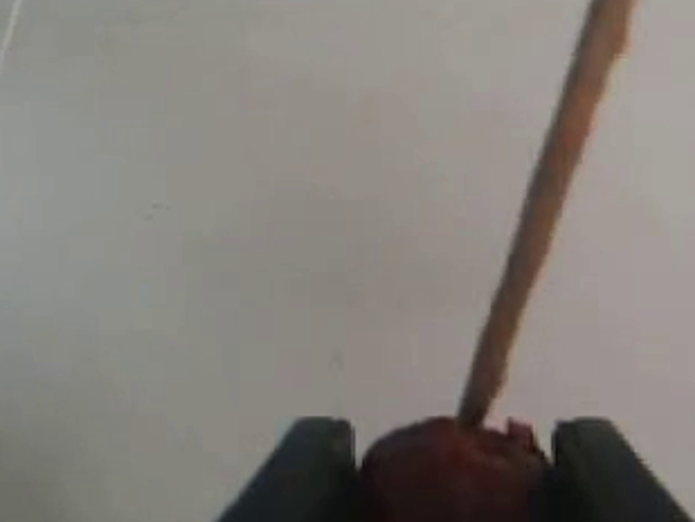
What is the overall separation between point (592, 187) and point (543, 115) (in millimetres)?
36

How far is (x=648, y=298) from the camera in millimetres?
304

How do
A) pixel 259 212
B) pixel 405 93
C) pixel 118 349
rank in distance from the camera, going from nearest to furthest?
pixel 405 93 → pixel 259 212 → pixel 118 349

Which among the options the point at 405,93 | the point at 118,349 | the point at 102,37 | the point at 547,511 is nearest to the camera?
the point at 547,511

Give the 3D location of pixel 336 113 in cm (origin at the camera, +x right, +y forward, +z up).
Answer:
(-0.5, 44.6, 5.9)

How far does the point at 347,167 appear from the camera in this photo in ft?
1.418

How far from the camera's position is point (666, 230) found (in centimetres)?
30.5

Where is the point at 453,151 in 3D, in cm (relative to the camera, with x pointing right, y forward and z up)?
(3.7, 38.6, 3.8)

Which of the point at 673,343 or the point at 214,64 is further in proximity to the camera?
the point at 214,64

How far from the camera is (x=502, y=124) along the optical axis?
1.209 feet

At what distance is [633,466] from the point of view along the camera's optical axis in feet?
0.340

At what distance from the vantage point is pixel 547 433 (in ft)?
1.059

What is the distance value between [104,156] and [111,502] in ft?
0.622

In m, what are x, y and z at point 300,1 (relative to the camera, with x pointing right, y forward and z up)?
(-0.021, 0.488, 0.115)

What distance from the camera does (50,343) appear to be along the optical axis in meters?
0.600

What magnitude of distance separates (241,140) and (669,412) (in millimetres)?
263

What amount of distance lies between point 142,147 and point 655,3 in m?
0.315

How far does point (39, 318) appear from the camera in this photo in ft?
2.026

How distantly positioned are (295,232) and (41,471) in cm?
21.0

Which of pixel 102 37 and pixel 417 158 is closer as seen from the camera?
pixel 417 158

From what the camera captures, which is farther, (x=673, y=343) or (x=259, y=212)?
(x=259, y=212)

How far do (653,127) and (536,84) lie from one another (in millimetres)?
55

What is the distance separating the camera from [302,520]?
0.310ft
